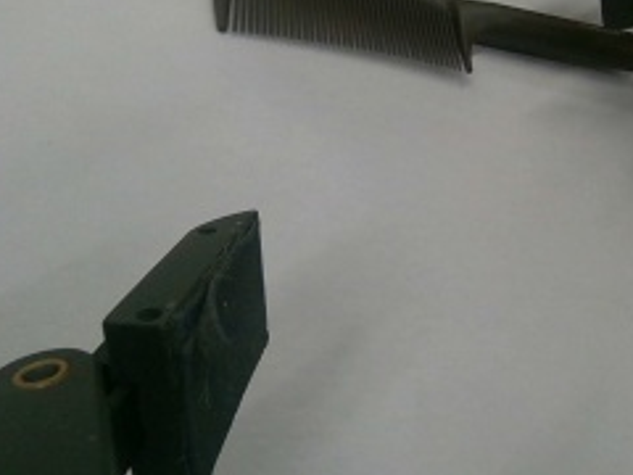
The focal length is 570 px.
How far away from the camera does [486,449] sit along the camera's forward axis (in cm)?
15.7

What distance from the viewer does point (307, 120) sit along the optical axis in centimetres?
20.9

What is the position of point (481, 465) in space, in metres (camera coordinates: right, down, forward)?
(0.046, 0.064, 0.154)

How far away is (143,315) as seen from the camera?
0.070 m

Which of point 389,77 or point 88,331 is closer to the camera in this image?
point 88,331

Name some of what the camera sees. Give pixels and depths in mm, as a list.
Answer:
- comb [365, 11]: 242 mm

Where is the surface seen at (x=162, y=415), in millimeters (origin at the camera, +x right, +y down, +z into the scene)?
(-18, 21, 70)

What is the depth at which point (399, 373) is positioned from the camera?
164 mm

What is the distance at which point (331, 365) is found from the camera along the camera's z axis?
0.160 metres

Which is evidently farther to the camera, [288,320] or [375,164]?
[375,164]

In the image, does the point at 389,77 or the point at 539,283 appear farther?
the point at 389,77

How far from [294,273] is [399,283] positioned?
3.4cm

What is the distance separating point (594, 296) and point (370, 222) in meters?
0.089

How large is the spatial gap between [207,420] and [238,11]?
188mm

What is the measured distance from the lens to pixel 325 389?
0.511 ft

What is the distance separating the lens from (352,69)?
0.758 ft

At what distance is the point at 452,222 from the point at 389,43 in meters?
0.087

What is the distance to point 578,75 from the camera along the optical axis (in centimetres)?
27.7
